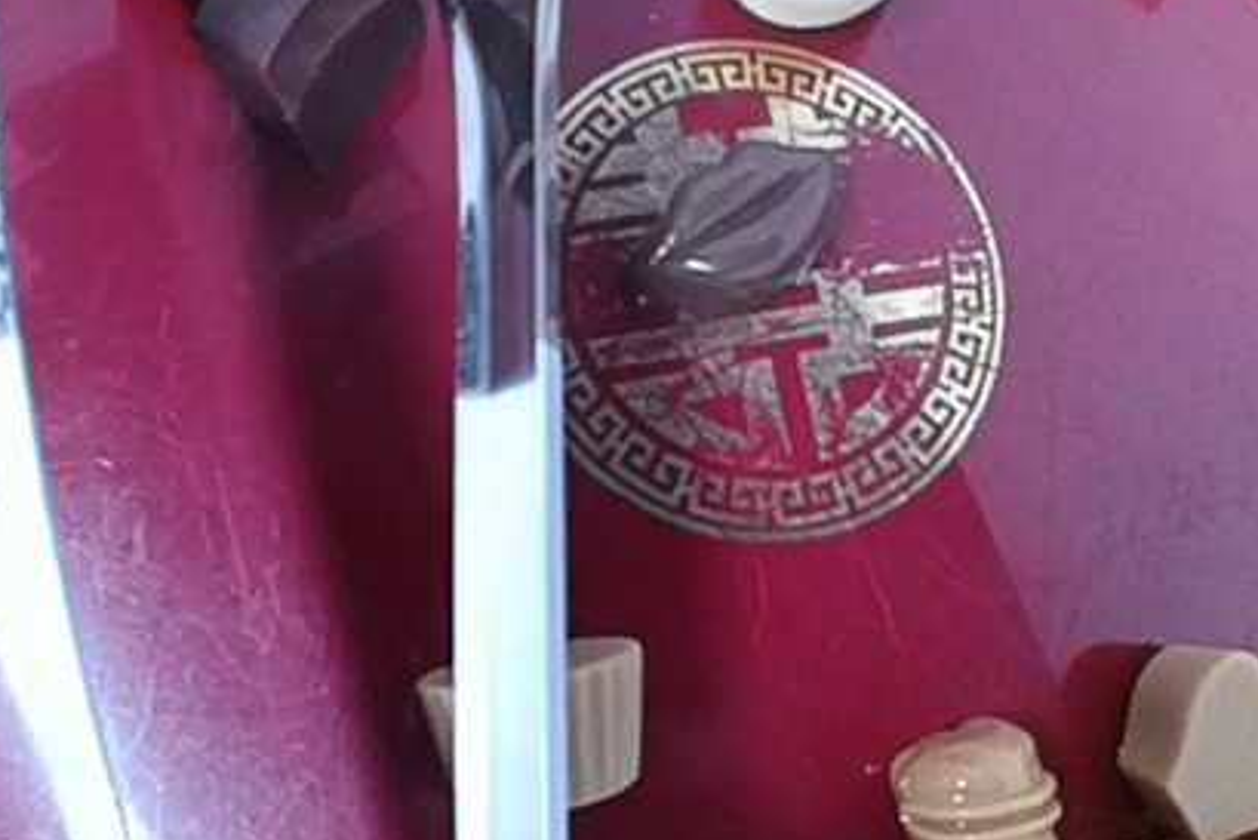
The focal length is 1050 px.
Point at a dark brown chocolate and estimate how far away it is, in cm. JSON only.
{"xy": [742, 229], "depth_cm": 12.4}
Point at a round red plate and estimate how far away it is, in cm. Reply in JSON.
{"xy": [1124, 383], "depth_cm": 13.4}
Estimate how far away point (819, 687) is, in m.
0.13
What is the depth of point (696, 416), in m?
0.13
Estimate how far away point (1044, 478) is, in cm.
13.2
